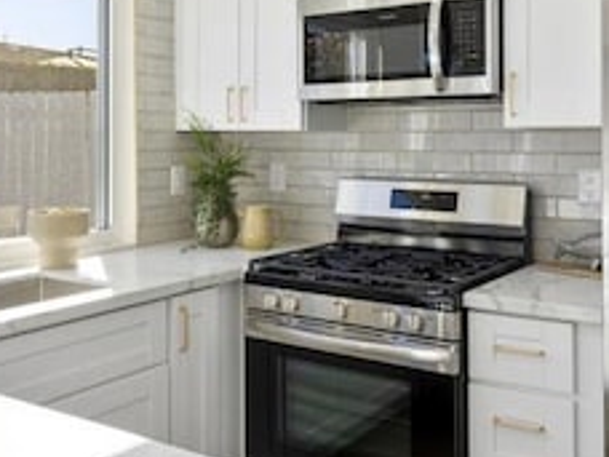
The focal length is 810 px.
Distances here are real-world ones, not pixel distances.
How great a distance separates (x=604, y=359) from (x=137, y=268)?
152 cm

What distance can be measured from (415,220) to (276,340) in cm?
72

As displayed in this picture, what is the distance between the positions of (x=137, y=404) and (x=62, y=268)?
58 centimetres

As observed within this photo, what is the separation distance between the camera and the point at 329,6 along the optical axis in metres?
2.84

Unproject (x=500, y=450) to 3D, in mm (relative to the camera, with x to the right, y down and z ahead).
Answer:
(548, 608, 2323)

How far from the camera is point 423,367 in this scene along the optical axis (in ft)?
7.75

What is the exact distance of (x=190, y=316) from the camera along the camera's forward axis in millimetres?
2624

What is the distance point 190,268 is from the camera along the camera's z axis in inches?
108

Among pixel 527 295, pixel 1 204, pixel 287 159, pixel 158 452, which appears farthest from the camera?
pixel 287 159

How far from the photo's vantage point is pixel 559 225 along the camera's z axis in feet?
9.17

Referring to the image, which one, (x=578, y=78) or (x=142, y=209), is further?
(x=142, y=209)

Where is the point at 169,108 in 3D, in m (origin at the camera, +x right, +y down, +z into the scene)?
(-0.56, -0.51, 3.33)

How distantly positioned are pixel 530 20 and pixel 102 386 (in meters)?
1.69

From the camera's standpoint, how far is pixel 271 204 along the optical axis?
3445mm

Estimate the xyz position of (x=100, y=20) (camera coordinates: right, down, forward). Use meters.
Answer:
(-0.81, -0.83, 3.13)

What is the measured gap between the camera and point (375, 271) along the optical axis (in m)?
2.61

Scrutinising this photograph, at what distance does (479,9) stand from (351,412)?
52.4 inches

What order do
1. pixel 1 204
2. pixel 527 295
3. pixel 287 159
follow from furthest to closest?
1. pixel 287 159
2. pixel 1 204
3. pixel 527 295

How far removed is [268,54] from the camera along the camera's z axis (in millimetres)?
3045

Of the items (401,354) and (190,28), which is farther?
(190,28)

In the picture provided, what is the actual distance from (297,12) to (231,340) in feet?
3.96

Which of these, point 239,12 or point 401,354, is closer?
point 401,354

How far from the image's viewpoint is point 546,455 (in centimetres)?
226
